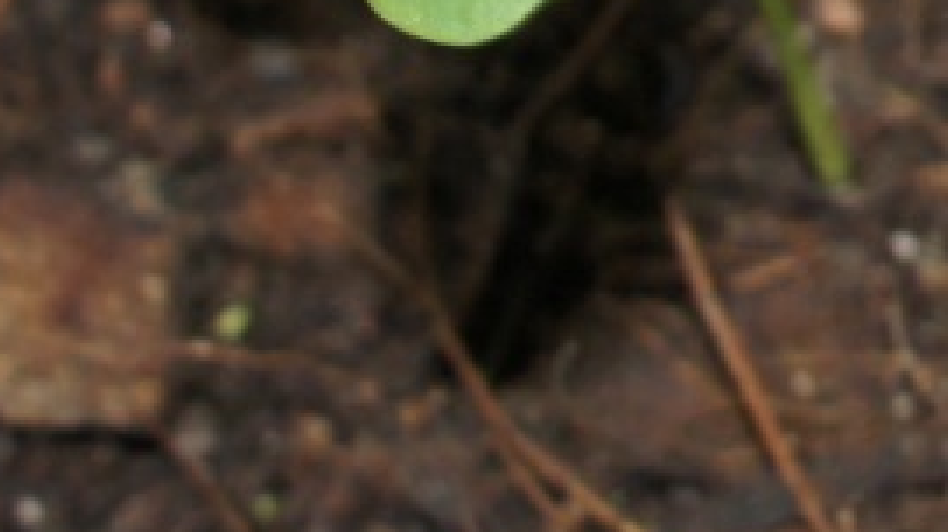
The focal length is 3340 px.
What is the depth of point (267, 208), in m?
0.20
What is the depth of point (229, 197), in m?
0.20
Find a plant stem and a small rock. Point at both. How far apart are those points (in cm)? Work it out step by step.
Plant stem: pixel (771, 8), depth ≈ 18.3 cm
Small rock: pixel (61, 313), depth ≈ 20.0 cm
Offset in the image plane ≈ 4.4 cm
Depth offset = 20.0 - 18.3 = 1.7 cm
Straight-line distance = √(offset in the image plane² + depth offset²) = √(4.4² + 1.7²) = 4.7 cm
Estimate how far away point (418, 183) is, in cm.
20.0
